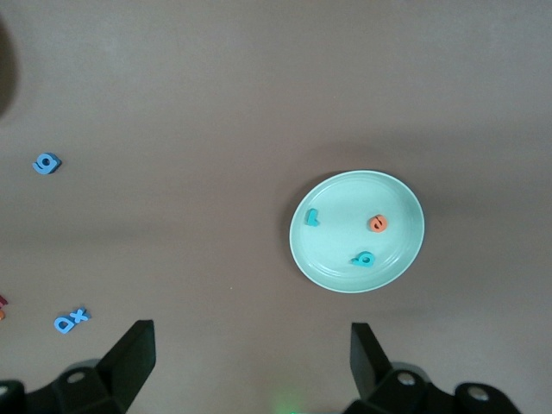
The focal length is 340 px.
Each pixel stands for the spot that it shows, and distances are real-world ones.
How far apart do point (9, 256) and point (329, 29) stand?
58.6 cm

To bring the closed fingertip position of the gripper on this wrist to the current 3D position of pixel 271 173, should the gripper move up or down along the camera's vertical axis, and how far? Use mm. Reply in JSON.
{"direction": "up", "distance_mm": 109}

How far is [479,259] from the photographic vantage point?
53.3 cm

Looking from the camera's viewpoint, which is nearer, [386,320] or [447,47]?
[447,47]

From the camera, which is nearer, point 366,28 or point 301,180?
point 366,28

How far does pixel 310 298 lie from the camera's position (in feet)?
1.83

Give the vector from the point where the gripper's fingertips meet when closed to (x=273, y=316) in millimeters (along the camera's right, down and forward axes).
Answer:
(4, 126, 406)

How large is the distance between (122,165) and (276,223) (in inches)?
9.41

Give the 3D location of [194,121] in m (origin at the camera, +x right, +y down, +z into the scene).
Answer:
(-0.114, -0.119, 0.455)

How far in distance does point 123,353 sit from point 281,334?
1.625ft

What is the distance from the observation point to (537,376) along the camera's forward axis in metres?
0.62

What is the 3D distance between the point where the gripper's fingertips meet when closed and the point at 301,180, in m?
0.34

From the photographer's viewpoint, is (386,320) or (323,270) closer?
(323,270)

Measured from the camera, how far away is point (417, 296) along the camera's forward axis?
0.56 m

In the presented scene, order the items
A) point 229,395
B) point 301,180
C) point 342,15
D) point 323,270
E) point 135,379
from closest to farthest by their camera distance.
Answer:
point 135,379
point 342,15
point 301,180
point 323,270
point 229,395

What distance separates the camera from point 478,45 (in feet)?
1.39

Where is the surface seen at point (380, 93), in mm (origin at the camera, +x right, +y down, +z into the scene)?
(137, -153, 443)

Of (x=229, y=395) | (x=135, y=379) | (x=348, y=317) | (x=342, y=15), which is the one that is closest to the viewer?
(x=135, y=379)

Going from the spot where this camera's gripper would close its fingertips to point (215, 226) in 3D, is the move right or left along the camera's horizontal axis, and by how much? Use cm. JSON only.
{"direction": "left", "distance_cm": 8.5}

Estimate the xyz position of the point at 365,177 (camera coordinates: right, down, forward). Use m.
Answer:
(0.124, -0.044, 0.473)

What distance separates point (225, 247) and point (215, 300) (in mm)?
101

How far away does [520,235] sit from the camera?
1.700ft

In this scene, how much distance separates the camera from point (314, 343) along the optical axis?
0.59 m

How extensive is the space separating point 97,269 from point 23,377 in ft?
0.95

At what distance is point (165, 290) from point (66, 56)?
1.192 ft

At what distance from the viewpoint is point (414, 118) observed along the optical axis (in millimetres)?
455

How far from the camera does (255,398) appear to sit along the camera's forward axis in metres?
0.64
